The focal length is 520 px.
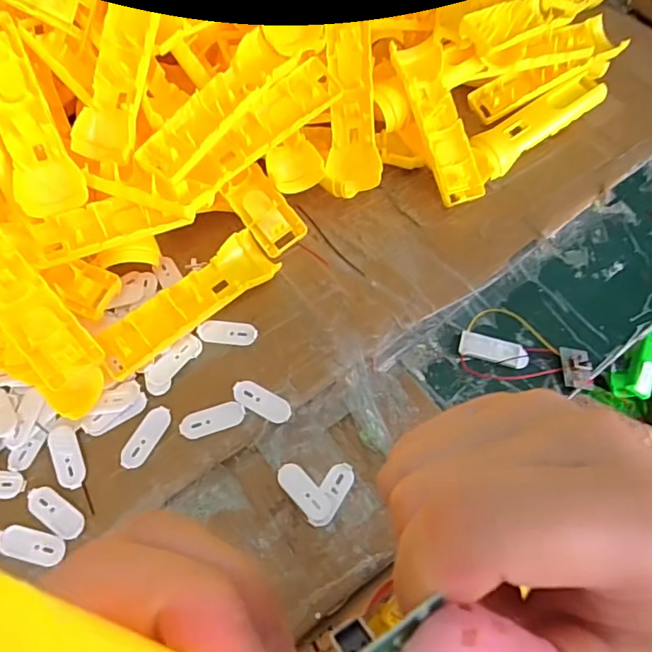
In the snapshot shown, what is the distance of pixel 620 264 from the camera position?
491 millimetres

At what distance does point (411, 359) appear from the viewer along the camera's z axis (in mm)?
446

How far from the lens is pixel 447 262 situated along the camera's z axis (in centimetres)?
48.8

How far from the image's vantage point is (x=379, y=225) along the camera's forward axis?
0.51 metres

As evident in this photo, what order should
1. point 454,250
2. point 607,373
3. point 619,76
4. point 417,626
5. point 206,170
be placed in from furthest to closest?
1. point 607,373
2. point 619,76
3. point 454,250
4. point 206,170
5. point 417,626

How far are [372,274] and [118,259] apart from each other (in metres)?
0.22

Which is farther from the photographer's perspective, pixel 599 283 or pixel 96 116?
pixel 599 283

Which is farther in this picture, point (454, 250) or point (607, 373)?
point (607, 373)

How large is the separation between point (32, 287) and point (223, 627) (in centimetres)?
35.0

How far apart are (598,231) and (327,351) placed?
0.30 m

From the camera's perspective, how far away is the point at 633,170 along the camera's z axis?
0.54 m

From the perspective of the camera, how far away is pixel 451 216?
51.2 cm

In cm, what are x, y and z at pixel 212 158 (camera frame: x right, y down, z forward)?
(-9.8, -14.4, 44.5)

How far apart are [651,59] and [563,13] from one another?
0.439ft

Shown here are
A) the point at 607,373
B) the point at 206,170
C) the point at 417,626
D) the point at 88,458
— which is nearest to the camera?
the point at 417,626

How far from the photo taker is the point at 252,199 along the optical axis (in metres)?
0.46

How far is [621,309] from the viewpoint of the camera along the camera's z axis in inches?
18.66

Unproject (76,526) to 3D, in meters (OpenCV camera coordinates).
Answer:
(-0.180, 0.144, 0.372)

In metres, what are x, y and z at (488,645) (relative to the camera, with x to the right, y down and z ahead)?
(0.027, 0.054, 0.088)

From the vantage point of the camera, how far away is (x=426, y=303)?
1.538 ft

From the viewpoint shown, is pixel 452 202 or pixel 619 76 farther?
pixel 619 76

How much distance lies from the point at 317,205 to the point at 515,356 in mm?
234

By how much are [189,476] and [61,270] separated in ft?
0.68
